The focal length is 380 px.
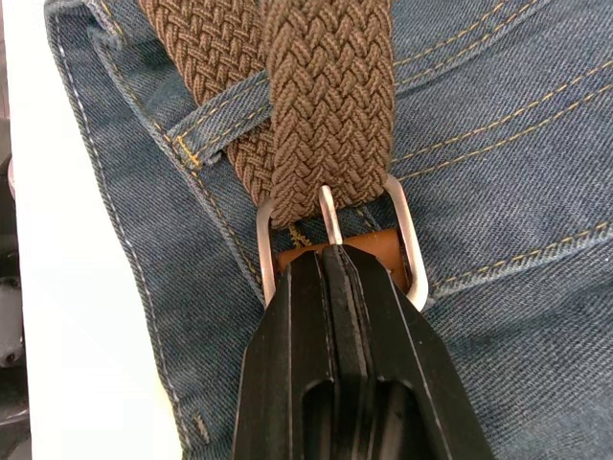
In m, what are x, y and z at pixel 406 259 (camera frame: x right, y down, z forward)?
(0.024, 0.008, 0.091)

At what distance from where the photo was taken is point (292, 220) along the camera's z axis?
0.096 m

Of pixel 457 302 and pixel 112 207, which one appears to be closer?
pixel 457 302

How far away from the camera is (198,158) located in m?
0.101

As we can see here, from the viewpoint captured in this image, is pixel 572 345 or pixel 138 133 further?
pixel 138 133

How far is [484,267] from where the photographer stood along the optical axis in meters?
0.090

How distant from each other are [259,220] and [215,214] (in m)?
0.016

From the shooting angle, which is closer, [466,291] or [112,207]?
[466,291]

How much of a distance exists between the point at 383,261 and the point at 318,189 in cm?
2.4

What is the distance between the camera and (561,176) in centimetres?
9.1

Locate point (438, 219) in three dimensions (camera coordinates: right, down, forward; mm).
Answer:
(34, -1, 98)

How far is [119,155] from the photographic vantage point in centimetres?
12.2

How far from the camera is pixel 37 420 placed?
0.410 feet

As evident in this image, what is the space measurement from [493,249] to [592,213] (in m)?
0.023

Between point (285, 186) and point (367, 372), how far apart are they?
48 millimetres

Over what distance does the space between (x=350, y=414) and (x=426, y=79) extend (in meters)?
0.092

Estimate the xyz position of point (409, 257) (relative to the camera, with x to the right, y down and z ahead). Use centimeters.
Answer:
(2.4, 0.8, 9.0)

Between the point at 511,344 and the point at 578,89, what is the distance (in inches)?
2.66

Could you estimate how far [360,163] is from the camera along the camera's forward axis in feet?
0.294

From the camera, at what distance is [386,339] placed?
61mm

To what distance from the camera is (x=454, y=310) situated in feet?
0.302
